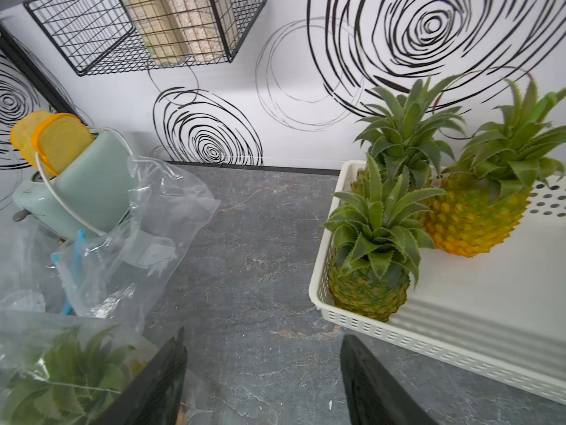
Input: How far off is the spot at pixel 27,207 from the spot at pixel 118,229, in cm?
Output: Best guess: 15.6cm.
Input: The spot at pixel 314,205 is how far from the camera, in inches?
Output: I'd estimate 19.6in.
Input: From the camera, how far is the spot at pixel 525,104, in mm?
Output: About 261mm from the camera.
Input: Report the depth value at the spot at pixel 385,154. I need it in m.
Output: Estimated at 0.272m.
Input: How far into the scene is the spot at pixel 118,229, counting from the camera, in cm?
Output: Estimated at 48.3cm.
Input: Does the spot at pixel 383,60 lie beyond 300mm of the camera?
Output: yes
